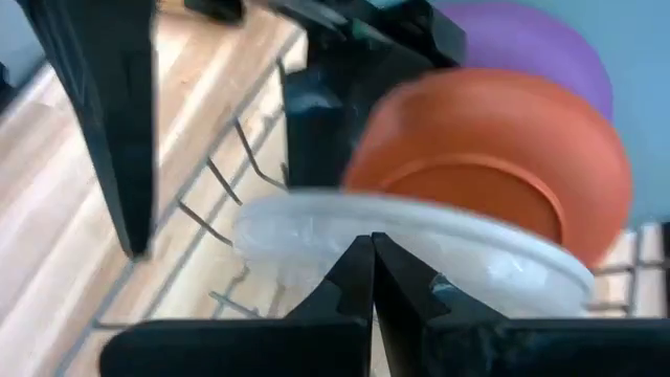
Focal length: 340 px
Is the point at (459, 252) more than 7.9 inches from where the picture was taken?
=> No
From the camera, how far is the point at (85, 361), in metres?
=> About 0.287 metres
